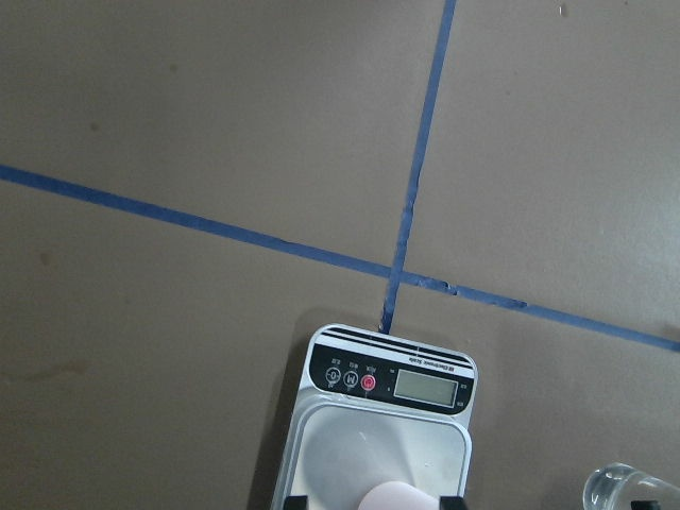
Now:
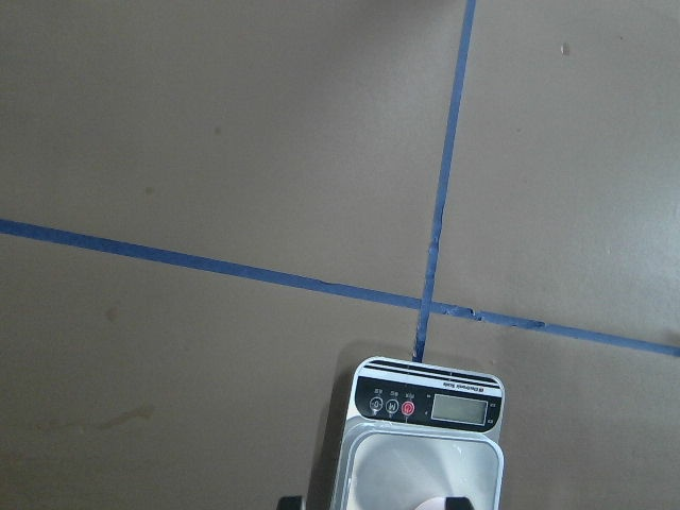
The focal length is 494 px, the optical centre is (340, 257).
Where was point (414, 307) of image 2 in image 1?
[383, 276]
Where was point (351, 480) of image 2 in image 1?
[298, 456]
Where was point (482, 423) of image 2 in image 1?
[451, 405]
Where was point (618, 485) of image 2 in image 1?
[602, 485]
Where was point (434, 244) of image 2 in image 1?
[407, 210]
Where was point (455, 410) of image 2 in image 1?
[421, 389]
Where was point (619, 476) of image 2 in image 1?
[603, 476]
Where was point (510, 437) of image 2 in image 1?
[481, 422]
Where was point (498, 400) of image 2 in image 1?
[470, 381]
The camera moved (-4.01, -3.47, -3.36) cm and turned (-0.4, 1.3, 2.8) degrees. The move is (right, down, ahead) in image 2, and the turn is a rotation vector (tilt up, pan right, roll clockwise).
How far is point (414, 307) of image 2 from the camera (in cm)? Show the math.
In image 1: (383, 276)
Lens distortion: small
Without the rotation = (383, 276) rotated by (0.4, -1.3, -2.8) degrees = (373, 271)
Disparity in x = 373 - 414 = -41 px
Pixels from centre = 373 - 340 = 33 px
Depth = (focal length · move right - pixels from centre · move ahead) / disparity = (494 · (-4.01) - 33 · (-3.36)) / (-41) = (-1980.94 - (-110.88)) / (-41) = -1870.06 / (-41) = 45.6 cm
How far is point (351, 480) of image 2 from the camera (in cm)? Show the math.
In image 1: (298, 456)
Lens distortion: small
Without the rotation = (298, 456) rotated by (0.4, -1.3, -2.8) degrees = (297, 454)
Disparity in x = 297 - 351 = -54 px
Pixels from centre = 297 - 340 = -43 px
Depth = (focal length · move right - pixels from centre · move ahead) / disparity = (494 · (-4.01) - (-43) · (-3.36)) / (-54) = (-1980.94 - 144.48) / (-54) = -2125.42 / (-54) = 39.4 cm
